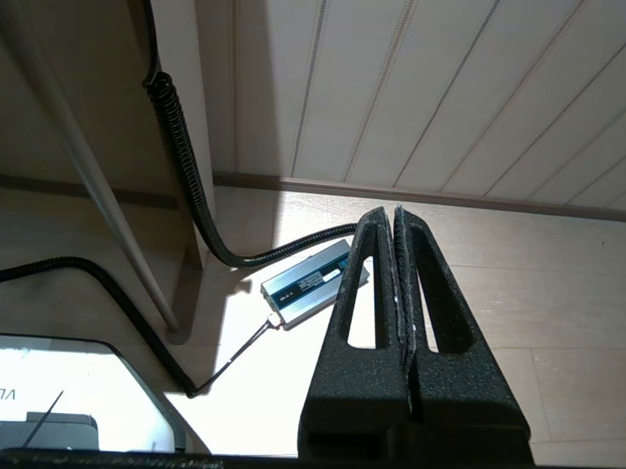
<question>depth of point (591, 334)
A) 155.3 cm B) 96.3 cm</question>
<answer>B</answer>
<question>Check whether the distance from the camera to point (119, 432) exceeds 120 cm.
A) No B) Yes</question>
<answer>A</answer>
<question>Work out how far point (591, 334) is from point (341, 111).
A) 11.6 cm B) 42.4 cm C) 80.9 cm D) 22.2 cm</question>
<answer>C</answer>
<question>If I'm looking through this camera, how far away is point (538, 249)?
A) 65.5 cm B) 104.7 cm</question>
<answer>B</answer>
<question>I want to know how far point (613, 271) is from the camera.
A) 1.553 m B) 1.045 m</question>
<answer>B</answer>
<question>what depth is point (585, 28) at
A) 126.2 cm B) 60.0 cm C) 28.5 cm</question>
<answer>B</answer>
